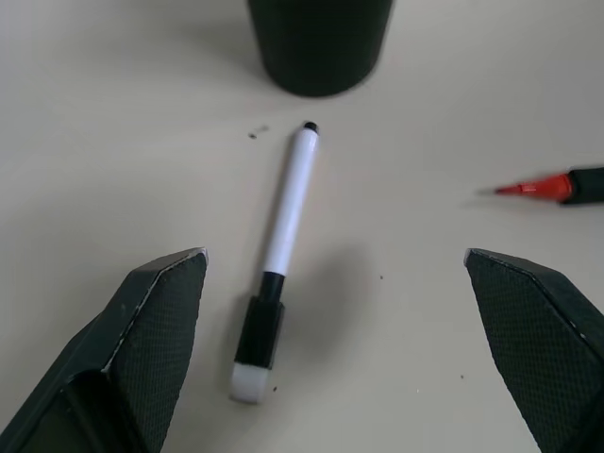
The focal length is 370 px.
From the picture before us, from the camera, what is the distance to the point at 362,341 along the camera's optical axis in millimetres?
127

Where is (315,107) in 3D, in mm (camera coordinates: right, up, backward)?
(6, 53, -163)

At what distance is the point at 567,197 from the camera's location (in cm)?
14.1

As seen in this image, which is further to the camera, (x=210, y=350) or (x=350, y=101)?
(x=350, y=101)

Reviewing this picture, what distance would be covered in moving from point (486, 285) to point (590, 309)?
0.027 m

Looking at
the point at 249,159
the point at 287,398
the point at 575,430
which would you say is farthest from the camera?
the point at 249,159

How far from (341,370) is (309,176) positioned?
7.4 centimetres

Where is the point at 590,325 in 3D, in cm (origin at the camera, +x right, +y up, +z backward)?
(4.9, -1.6, -6.2)

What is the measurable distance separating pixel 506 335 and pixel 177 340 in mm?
72

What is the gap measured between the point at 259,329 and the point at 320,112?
3.72 inches

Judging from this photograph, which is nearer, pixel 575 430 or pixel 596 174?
pixel 575 430

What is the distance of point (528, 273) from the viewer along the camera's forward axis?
0.249ft

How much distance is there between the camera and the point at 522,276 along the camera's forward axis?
0.077 meters

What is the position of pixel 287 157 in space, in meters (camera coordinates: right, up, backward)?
(-0.006, 0.029, -0.154)

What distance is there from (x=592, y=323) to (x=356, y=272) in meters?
0.079

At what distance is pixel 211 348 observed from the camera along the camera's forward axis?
12.7cm

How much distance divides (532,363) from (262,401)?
0.264 ft

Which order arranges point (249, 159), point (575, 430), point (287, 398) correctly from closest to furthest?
point (575, 430) → point (287, 398) → point (249, 159)

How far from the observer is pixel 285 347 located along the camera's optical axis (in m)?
0.127

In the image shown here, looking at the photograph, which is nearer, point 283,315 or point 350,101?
point 283,315

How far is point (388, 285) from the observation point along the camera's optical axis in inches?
5.25

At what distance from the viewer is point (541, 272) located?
7.6 centimetres

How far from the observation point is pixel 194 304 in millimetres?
92
